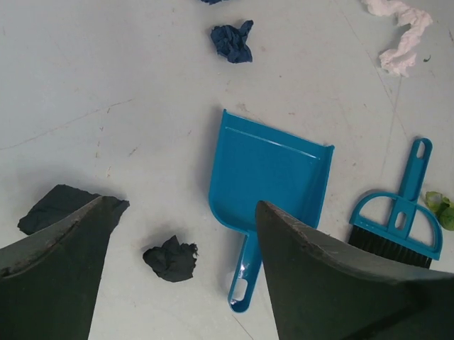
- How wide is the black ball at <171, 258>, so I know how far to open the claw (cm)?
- Something like 4.4 cm.
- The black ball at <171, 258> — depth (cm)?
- 27.2 cm.
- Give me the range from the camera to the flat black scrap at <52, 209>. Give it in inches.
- Its depth is about 10.1 in.
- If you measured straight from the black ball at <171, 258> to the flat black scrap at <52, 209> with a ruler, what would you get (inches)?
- Around 4.4 in.
